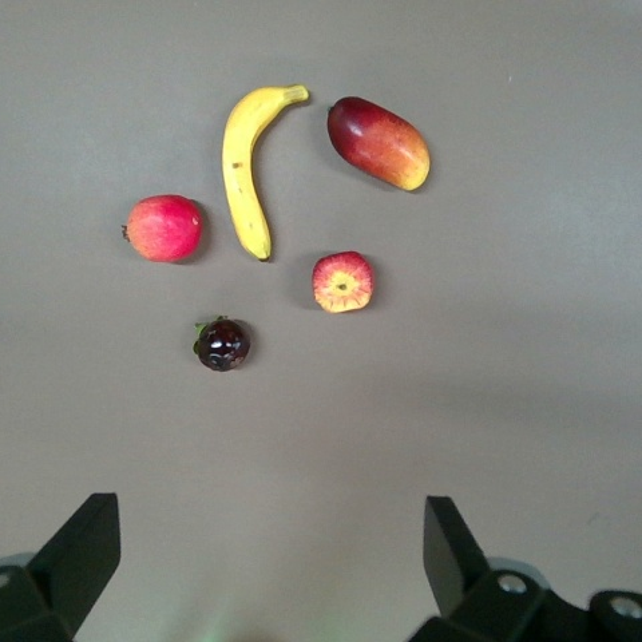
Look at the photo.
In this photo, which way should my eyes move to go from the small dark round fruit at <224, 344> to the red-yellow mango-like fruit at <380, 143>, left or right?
Right.
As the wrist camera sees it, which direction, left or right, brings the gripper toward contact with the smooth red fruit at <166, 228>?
Left.
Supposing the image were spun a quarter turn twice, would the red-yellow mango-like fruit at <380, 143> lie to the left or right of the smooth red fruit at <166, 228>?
Left.
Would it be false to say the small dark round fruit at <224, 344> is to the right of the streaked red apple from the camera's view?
Yes.
